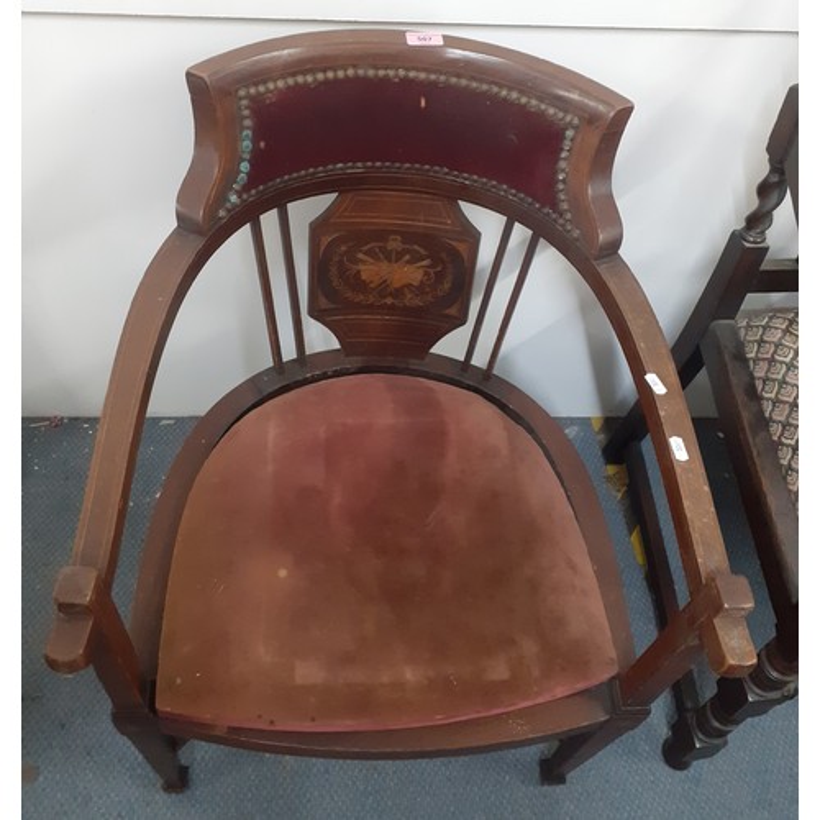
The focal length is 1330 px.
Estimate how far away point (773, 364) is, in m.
1.519
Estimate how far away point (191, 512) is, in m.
1.364
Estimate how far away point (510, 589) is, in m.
1.340
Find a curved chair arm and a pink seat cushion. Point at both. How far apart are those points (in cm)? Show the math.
Curved chair arm: pixel (118, 461), depth ~ 117.0 cm
Pink seat cushion: pixel (376, 568), depth ~ 134.6 cm
Offset in the image plane ~ 24.9 cm
Depth offset = 134.6 - 117.0 = 17.6 cm
Total distance = sqrt(offset in the image plane**2 + depth offset**2) = sqrt(24.9**2 + 17.6**2) = 30.5 cm
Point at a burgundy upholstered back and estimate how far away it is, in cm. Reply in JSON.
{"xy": [404, 130], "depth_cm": 127.6}
